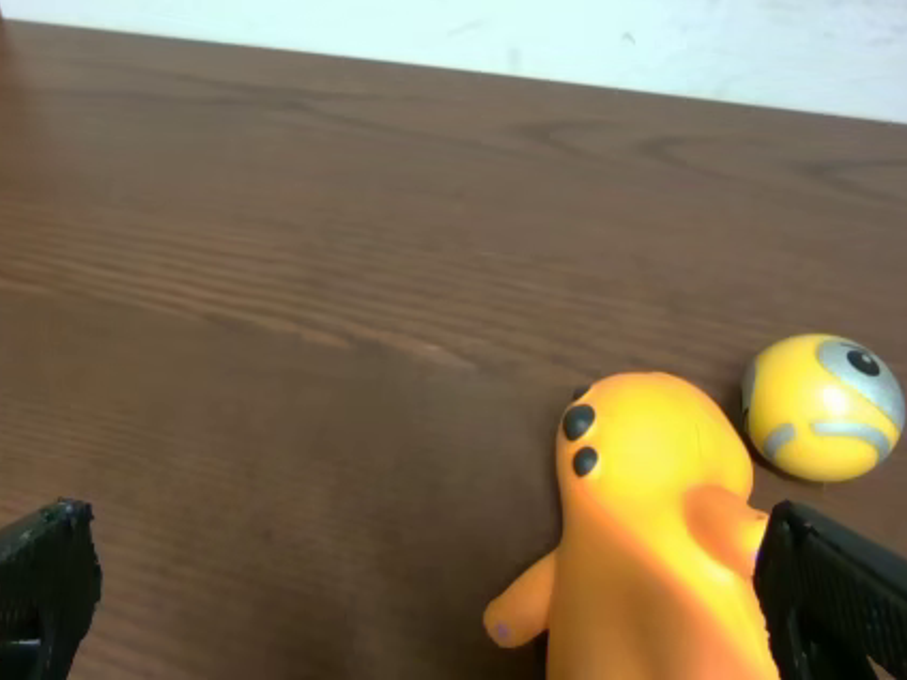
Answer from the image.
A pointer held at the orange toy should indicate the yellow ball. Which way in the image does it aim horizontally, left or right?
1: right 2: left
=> 1
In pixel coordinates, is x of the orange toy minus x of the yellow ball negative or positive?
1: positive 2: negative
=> 2
